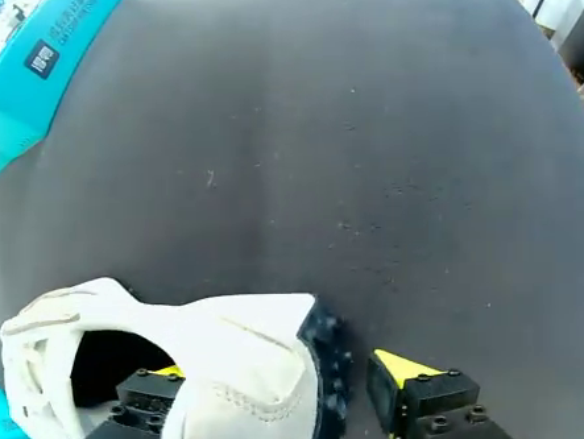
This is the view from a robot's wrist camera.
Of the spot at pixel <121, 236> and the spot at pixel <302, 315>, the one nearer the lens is the spot at pixel <302, 315>.
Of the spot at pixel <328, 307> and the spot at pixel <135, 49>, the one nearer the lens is the spot at pixel <328, 307>.
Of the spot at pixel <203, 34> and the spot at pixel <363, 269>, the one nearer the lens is the spot at pixel <363, 269>.
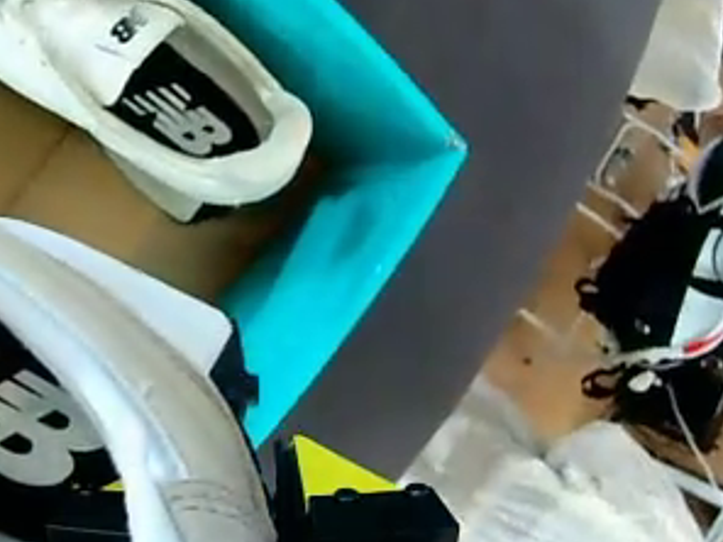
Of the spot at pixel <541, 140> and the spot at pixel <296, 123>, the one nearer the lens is the spot at pixel <296, 123>.
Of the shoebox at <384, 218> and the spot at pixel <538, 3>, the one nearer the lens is the shoebox at <384, 218>.
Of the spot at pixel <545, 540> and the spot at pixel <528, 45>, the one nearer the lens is the spot at pixel <528, 45>.
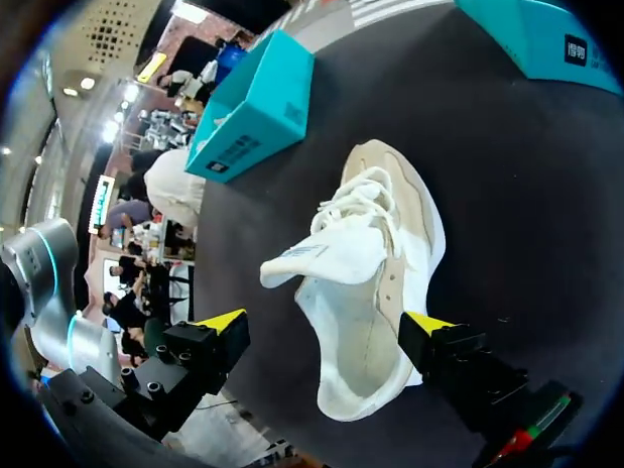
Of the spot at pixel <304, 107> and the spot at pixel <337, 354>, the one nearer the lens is the spot at pixel <337, 354>.
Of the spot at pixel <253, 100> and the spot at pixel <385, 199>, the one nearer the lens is the spot at pixel <385, 199>.
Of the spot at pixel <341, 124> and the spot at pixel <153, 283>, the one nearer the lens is the spot at pixel <341, 124>.
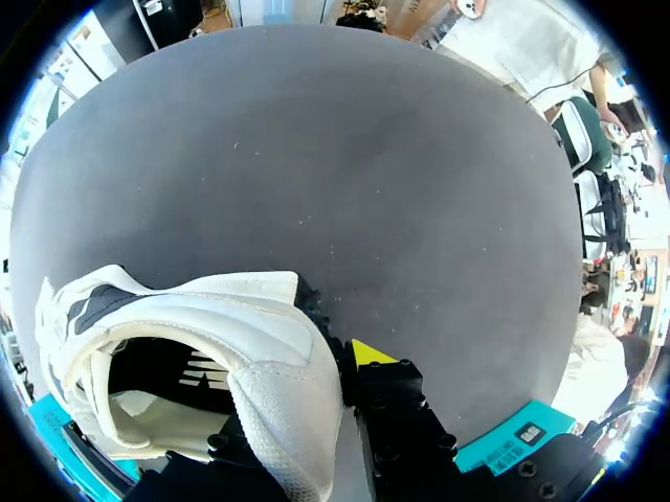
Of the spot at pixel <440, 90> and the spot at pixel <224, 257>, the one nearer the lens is the spot at pixel <224, 257>.
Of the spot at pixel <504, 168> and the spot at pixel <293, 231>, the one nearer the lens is the spot at pixel <293, 231>.
